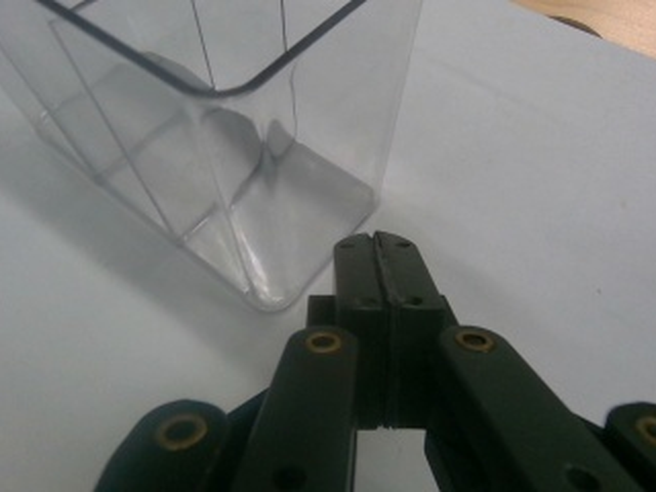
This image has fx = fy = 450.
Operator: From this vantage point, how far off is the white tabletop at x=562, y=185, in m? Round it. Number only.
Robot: 0.16
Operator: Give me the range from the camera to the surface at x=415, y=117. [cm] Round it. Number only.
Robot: 18
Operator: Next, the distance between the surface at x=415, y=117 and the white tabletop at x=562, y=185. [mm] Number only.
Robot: 61
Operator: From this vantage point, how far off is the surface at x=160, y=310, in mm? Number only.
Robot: 135
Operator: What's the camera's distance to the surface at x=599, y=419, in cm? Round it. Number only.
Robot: 12
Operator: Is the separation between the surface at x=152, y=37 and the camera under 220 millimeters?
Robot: yep
